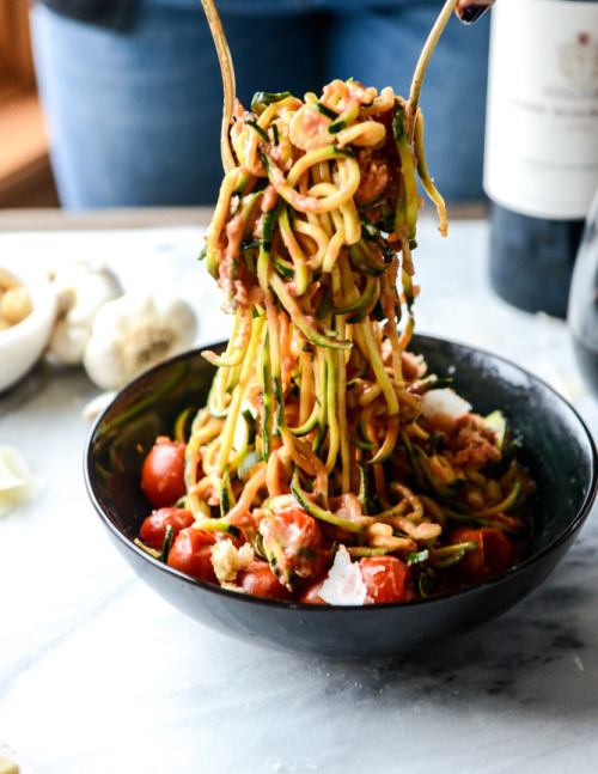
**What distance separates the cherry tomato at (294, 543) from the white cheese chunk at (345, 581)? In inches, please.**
Approximately 0.9 inches.

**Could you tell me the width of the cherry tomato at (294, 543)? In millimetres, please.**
Maybe 21 millimetres.

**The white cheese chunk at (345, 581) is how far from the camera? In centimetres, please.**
About 51.0 centimetres from the camera.

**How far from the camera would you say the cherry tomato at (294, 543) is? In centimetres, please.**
That's 51.6 centimetres.

